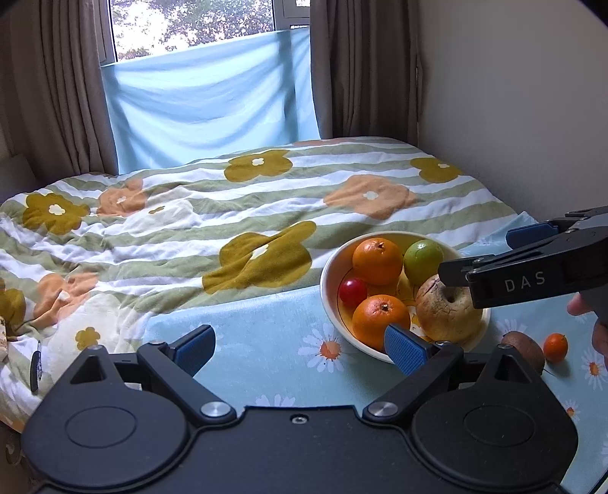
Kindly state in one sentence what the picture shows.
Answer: The picture shows a bedroom in which black gripper devices with blue pads are positioned near a bowl of fruit on a light-blue floral cloth, with a bed and a window behind.
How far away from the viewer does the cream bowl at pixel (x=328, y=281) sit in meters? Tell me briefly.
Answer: The camera is separated from the cream bowl at pixel (x=328, y=281) by 0.31 m.
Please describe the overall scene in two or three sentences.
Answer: A bowl of assorted fruit rests on a light-blue cloth with a daisy pattern, in front of a bed covered by a striped, flowered quilt. Behind the bed, a window is partly covered by a light-blue cloth and flanked by dark curtains. A black gripper with blue pads is in the foreground, and a second black device marked "DAS" extends in from the right, with part of a hand beside it.
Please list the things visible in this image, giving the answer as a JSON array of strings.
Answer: ["bowl", "orange fruits", "green fruit", "small red fruit", "wrinkled brownish fruit", "small orange fruit on the cloth", "brown rounded object", "light-blue daisy cloth", "striped flowered quilt", "bed", "window", "light-blue cloth over the window", "dark curtains", "wall", "black gripper with blue pads", "black device marked DAS", "part of a hand"]
